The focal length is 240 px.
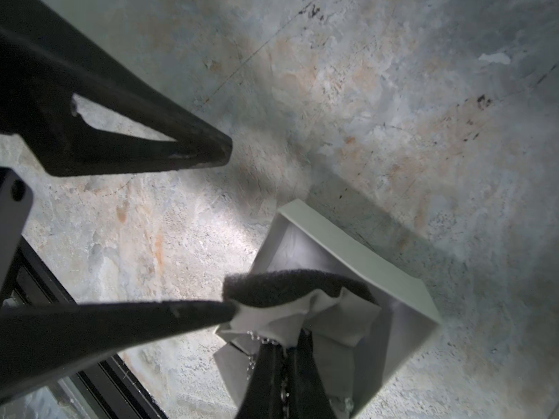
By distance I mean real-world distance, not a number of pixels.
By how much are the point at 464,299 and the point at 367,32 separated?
129 mm

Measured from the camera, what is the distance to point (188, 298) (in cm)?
16.4

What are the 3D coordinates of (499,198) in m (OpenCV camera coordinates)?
(0.098, -0.005, 0.104)

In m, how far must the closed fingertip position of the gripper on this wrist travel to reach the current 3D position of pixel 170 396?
0.140

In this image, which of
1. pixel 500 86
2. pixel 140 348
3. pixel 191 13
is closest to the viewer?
pixel 500 86

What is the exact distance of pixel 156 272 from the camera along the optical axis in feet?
0.565

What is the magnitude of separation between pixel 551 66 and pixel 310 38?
0.343 ft

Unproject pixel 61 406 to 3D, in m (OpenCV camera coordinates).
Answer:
(-0.192, 0.162, 0.210)

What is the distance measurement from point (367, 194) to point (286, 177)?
0.146ft

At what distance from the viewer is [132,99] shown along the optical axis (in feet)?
0.276

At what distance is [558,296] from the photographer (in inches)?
3.92

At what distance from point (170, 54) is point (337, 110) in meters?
0.116

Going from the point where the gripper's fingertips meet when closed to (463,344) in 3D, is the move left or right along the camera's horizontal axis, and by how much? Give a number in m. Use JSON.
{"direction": "right", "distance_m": 0.086}

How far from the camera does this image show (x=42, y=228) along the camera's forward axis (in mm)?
212

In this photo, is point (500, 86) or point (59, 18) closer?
point (59, 18)

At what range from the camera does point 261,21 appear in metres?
0.132

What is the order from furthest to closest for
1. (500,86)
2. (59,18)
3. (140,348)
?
(140,348) → (500,86) → (59,18)

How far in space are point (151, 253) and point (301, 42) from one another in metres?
0.161

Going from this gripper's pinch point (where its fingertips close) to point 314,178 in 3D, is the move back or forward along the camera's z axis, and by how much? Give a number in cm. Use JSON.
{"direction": "forward", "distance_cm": 3.4}

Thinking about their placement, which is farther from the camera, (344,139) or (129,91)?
(344,139)

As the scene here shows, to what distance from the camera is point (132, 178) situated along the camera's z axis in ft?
0.568

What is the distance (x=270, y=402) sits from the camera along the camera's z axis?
63 millimetres

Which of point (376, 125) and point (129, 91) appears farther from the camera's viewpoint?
point (376, 125)

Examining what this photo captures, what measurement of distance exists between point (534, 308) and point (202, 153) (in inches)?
6.39

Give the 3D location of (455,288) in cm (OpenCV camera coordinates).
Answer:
(8.4, 3.5, 11.2)

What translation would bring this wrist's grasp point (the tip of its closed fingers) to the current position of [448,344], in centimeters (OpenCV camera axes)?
(8.1, 1.1, 1.9)

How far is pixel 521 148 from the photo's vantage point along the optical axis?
0.327 ft
